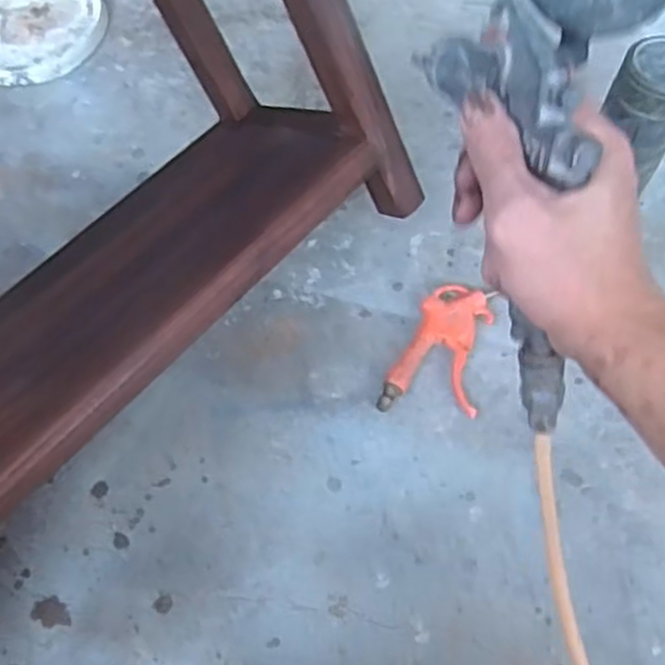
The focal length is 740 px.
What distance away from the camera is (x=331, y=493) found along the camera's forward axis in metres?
0.651

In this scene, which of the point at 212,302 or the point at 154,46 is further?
the point at 154,46

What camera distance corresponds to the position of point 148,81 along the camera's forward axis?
2.885 ft

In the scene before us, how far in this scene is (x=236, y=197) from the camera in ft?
2.049

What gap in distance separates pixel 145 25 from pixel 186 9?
0.902ft

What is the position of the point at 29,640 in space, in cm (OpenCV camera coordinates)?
(-24.7, 25.0, 58.5)

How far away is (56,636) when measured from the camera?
588 millimetres

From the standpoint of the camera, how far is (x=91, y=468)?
0.654 m

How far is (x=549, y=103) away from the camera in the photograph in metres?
0.324

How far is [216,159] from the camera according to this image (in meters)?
0.695

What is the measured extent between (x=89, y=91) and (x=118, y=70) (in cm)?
4.7

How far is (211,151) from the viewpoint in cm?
71.5

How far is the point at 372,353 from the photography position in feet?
2.359

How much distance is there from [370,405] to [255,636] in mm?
228

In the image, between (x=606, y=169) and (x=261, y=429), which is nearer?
(x=606, y=169)

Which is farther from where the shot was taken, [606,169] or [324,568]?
[324,568]

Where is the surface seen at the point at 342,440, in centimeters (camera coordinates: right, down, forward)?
(0.8, 10.0, 67.4)

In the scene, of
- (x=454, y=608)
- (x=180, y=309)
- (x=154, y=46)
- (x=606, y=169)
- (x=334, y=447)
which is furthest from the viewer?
(x=154, y=46)

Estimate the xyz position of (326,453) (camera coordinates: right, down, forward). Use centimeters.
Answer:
(-0.6, 11.0, 66.8)

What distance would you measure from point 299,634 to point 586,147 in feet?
1.471

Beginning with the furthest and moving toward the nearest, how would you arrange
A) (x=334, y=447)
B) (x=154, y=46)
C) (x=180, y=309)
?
(x=154, y=46), (x=334, y=447), (x=180, y=309)

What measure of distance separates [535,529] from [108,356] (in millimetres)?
384

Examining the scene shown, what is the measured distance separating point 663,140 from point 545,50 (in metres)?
0.376
